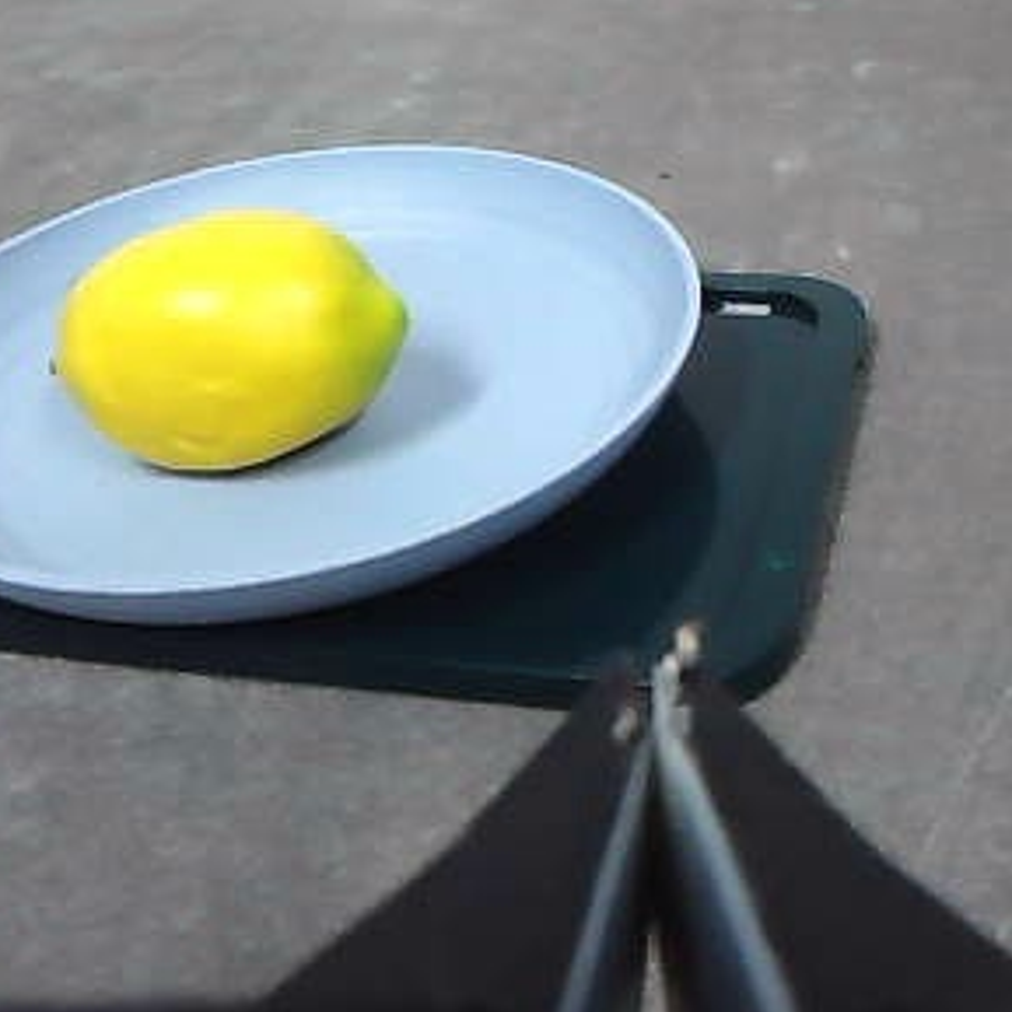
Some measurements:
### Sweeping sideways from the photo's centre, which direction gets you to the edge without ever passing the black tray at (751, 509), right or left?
left

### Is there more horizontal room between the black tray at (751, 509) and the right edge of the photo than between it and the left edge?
no

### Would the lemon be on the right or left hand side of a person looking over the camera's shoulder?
left

